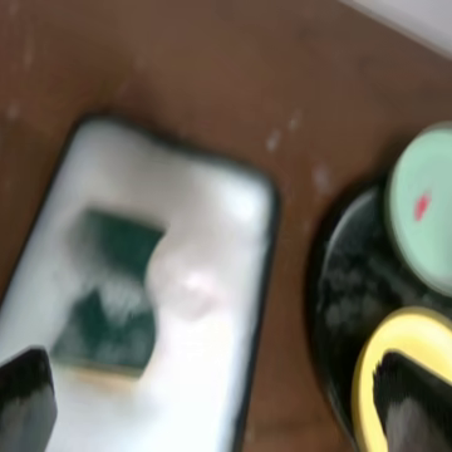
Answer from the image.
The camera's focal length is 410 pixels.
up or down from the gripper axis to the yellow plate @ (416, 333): down
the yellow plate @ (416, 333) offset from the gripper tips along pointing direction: 25 cm
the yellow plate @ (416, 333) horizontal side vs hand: right
